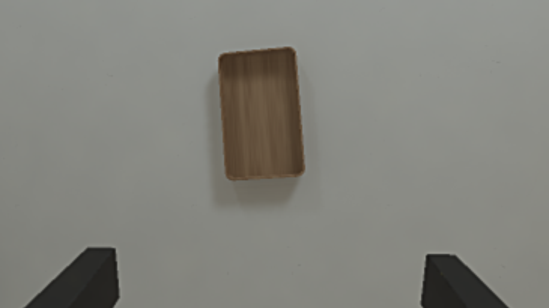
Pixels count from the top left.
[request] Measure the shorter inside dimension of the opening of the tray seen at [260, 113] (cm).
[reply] 7.2
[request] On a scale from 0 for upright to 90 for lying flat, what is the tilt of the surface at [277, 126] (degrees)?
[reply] 90
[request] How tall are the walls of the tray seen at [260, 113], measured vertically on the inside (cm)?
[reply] 1.4
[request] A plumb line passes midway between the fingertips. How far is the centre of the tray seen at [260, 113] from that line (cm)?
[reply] 6.8
